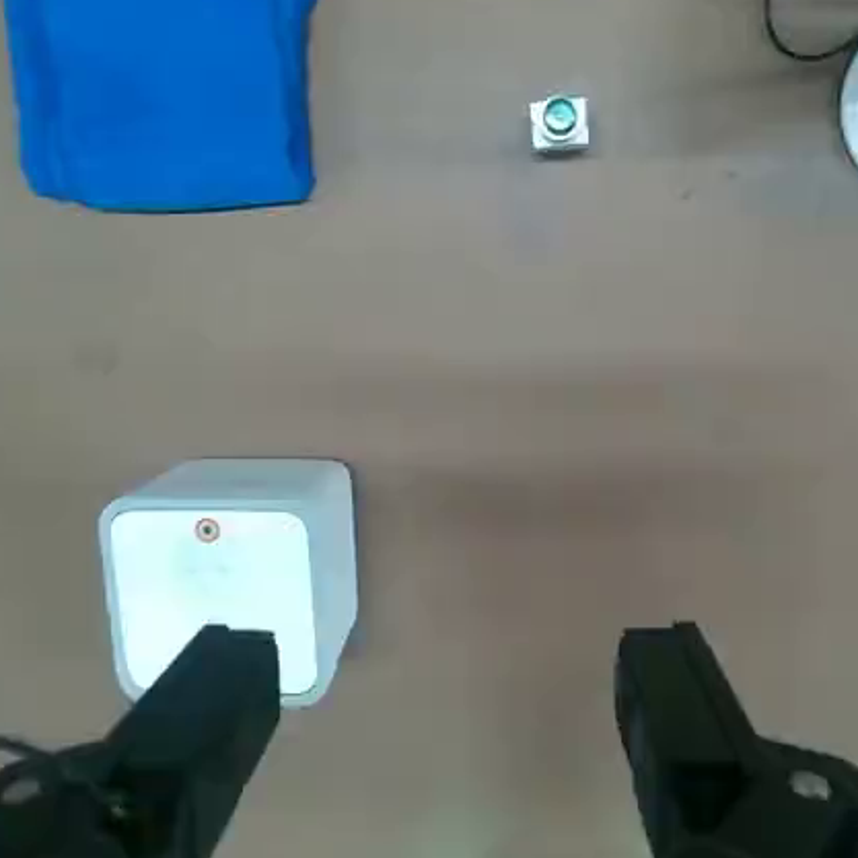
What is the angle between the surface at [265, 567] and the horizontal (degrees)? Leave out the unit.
1
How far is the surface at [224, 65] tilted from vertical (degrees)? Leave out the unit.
89
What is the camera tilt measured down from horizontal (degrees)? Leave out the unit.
74
